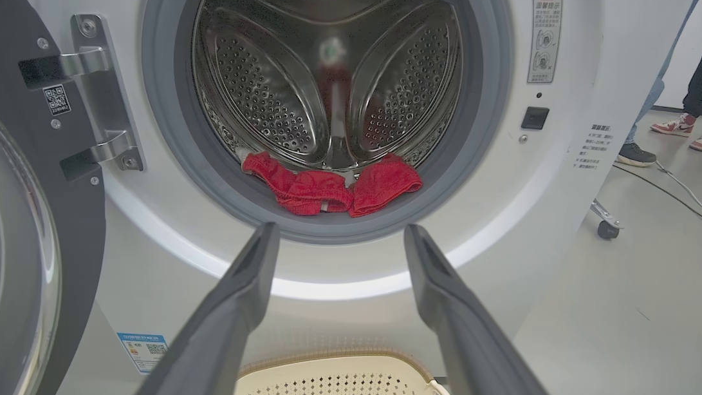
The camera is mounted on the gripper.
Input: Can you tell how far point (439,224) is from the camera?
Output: Estimated at 34.7 centimetres.
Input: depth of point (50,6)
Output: About 22.3 centimetres.
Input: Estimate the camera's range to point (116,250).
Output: It's roughly 33.5 centimetres from the lens.
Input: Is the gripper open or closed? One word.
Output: Open
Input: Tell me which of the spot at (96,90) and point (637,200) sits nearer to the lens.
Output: The spot at (96,90) is the nearer one.
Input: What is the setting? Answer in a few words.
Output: Indoors, on a pale smooth floor
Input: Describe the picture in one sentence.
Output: An open gripper faces a front-loading washing machine with its door open and red cloth inside the drum, while a cream-colored perforated basket sits below.
